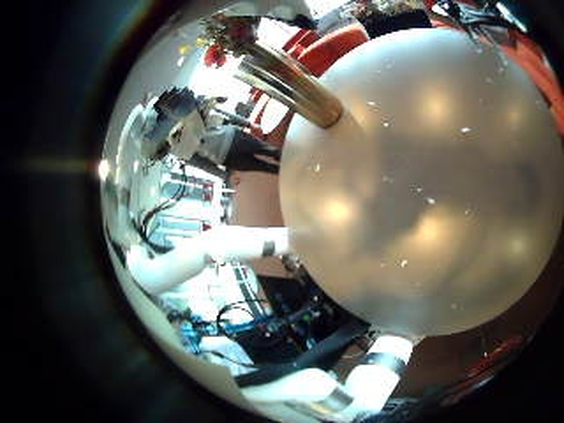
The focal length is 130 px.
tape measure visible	0.
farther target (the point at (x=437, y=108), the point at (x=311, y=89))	The point at (x=311, y=89).
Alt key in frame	0.
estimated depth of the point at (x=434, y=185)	20.0 centimeters.
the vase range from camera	23.1 centimeters.
